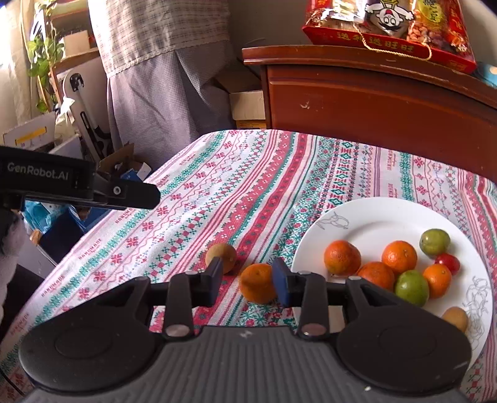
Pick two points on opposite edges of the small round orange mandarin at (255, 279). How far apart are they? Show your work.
Actual span ≈ 3.3 cm
Edges: (252, 263), (260, 305)
Span in the image = √((260 − 252)² + (305 − 263)²) = 43 px
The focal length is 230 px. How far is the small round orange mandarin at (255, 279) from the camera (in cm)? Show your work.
Distance = focal length × actual span / span in the image = 230 × 3.3 / 43 = 17.7 cm
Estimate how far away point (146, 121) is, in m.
0.526
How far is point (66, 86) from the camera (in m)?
0.480
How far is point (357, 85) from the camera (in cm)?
26.4
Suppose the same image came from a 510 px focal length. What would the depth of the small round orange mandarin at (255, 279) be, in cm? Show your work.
Distance = focal length × actual span / span in the image = 510 × 3.3 / 43 = 39.1 cm
